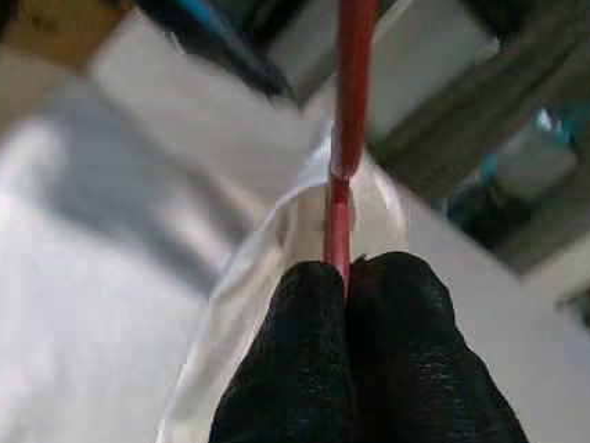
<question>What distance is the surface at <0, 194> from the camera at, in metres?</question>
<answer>~0.260m</answer>
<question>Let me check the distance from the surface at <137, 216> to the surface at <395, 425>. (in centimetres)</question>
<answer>~25.8cm</answer>
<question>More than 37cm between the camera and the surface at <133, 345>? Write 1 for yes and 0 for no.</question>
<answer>0</answer>
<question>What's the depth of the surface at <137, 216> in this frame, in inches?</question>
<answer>~11.8in</answer>
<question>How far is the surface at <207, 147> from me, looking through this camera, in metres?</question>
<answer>~0.385m</answer>
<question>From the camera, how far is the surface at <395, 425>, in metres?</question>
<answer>~0.060m</answer>
